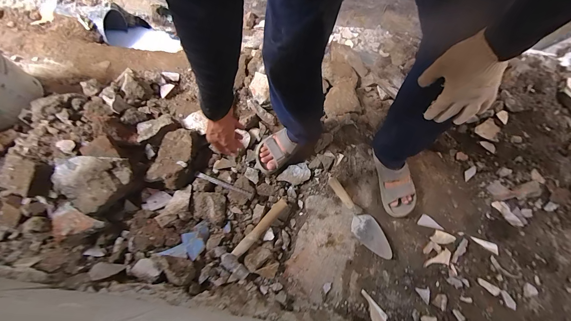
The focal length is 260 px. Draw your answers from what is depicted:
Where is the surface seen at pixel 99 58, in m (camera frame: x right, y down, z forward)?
(-0.804, -0.441, 1.128)

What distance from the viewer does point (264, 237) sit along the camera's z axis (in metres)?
0.855

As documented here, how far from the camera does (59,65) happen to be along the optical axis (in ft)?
3.671

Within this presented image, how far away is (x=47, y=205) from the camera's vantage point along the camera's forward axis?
0.835m

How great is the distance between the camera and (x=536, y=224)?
91.3 cm

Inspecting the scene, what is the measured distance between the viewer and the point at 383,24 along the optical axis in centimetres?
124.8

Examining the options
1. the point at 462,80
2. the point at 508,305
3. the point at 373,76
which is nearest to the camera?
the point at 462,80

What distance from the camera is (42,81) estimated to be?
1.023 m

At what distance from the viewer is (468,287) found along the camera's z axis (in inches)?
33.11

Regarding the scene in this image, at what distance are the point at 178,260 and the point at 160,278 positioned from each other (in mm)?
81

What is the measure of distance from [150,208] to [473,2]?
3.162ft

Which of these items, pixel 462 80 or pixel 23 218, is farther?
pixel 23 218

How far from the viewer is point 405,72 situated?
3.672 feet

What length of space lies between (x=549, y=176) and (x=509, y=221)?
195 mm

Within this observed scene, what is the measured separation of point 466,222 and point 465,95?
25.33 inches

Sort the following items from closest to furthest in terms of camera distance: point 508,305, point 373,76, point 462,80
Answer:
point 462,80 → point 508,305 → point 373,76

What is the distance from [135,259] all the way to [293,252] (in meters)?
0.501

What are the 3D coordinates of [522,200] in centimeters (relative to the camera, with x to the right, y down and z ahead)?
(82.8, 14.1, 91.2)

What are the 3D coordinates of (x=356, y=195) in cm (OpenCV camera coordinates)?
(25.5, 12.6, 94.1)

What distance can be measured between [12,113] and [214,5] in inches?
41.96

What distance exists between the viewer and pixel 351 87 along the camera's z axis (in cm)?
104.2

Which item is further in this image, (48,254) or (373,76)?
(373,76)
